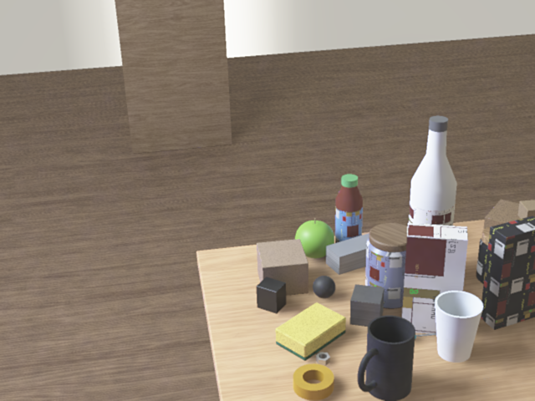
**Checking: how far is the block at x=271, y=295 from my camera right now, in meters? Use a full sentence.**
Looking through the camera, the block at x=271, y=295 is about 1.32 meters away.

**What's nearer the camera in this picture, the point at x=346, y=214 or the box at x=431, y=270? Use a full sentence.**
Between the point at x=346, y=214 and the box at x=431, y=270, the lens is nearest to the box at x=431, y=270.

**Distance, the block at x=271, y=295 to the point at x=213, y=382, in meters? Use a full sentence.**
As the crow flies, the block at x=271, y=295 to the point at x=213, y=382 is 1.34 meters.

